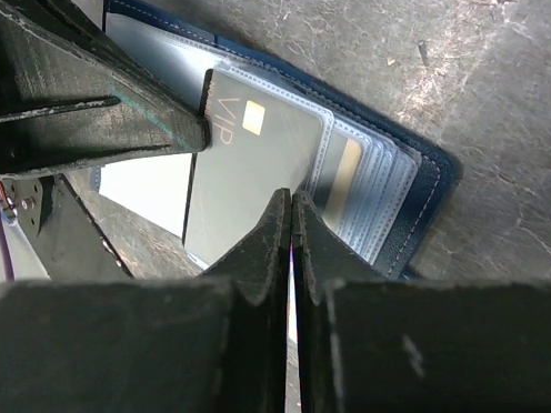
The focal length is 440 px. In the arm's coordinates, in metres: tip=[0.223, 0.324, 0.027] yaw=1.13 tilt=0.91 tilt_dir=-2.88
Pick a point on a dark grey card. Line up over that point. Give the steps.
Dark grey card: pixel (249, 169)
Spot straight below the gripper: (320, 186)
Offset right in the picture ≈ -0.024 m
Offset up in the picture ≈ 0.005 m
Picture right, in the arm's axes = (cos(yaw), sin(yaw)) = (cos(1.13), sin(1.13)) = (0.427, 0.904)
Picture up, in the arm's axes = (-sin(yaw), cos(yaw)) = (-0.904, 0.427)
Move = offset right × picture right + offset up × picture up = -0.024 × (0.427, 0.904) + 0.005 × (-0.904, 0.427) = (-0.015, -0.020) m
Goal = tip + move = (0.223, 0.324) + (-0.015, -0.020) = (0.208, 0.304) m
Distance to move = √((-0.015)² + (-0.020)²) = 0.025 m
Already lined up (within 0.02 m)? 0.025 ≥ 0.02, so no
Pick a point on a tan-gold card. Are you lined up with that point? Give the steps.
Tan-gold card: pixel (346, 171)
Spot straight below the gripper: (320, 186)
Offset right in the picture ≈ 0.018 m
Offset up in the picture ≈ 0.012 m
Picture right, in the arm's axes = (cos(yaw), sin(yaw)) = (cos(1.13), sin(1.13)) = (0.427, 0.904)
Picture up, in the arm's axes = (-sin(yaw), cos(yaw)) = (-0.904, 0.427)
Move = offset right × picture right + offset up × picture up = 0.018 × (0.427, 0.904) + 0.012 × (-0.904, 0.427) = (-0.003, 0.021) m
Goal = tip + move = (0.223, 0.324) + (-0.003, 0.021) = (0.220, 0.345) m
Distance to move = √((-0.003)² + 0.021²) = 0.021 m
Lined up (within 0.02 m)? 0.021 ≥ 0.02, so no
